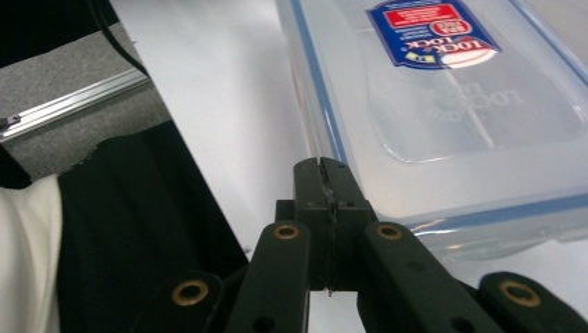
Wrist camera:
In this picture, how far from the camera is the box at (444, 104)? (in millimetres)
203 millimeters
